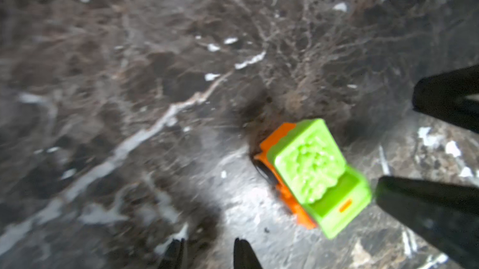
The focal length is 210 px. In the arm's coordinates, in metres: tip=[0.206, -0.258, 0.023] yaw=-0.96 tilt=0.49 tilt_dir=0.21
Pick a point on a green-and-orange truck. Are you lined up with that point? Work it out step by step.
Green-and-orange truck: at (316, 173)
Where the gripper would land: (204, 234)
Gap right in the picture ≈ 0.040 m
Gap up in the picture ≈ 0.033 m
Picture right, in the arm's axes = (cos(yaw), sin(yaw)) = (cos(-0.96), sin(-0.96)) = (0.574, -0.819)
Picture up, in the arm's axes = (-sin(yaw), cos(yaw)) = (0.819, 0.574)
Move = gap right × picture right + gap up × picture up = 0.040 × (0.574, -0.819) + 0.033 × (0.819, 0.574) = (0.050, -0.014) m
Goal = tip + move = (0.206, -0.258) + (0.050, -0.014) = (0.256, -0.272) m
Length of the move = √(0.050² + (-0.014)²) = 0.052 m
Lined up (within 0.02 m)? 0.052 ≥ 0.02, so no
